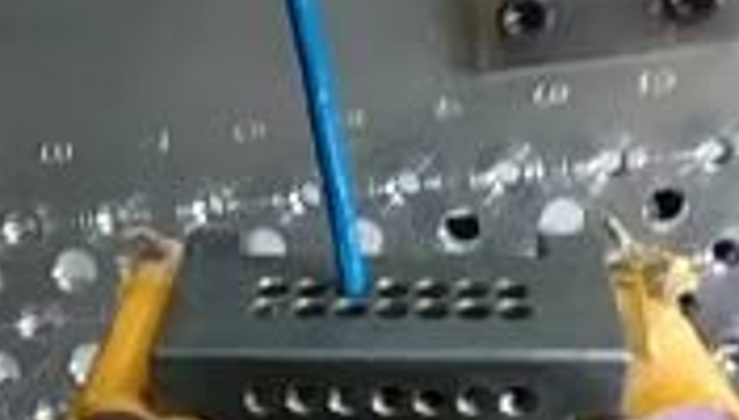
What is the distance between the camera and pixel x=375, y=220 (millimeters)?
260 mm
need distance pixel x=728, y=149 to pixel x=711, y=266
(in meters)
0.024 m
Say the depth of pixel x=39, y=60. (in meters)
0.262 m
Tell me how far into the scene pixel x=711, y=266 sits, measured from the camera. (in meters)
0.258 m
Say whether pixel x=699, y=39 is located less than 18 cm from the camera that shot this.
Nope
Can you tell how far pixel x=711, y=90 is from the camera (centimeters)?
25.1 cm
